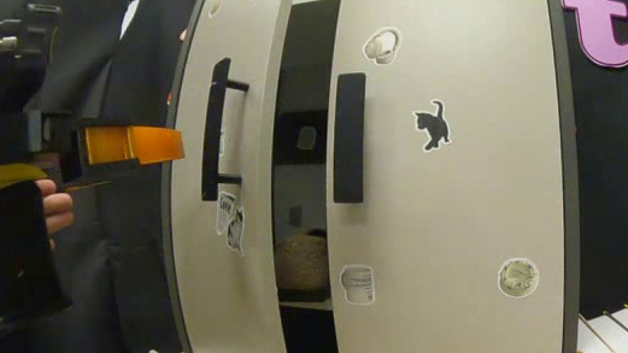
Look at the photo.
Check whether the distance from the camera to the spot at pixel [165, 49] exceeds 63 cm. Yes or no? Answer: Yes
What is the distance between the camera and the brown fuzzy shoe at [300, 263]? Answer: Around 45.5 cm
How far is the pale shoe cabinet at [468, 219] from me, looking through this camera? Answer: Around 36.3 cm
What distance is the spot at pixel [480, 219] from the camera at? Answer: Around 35.8 cm
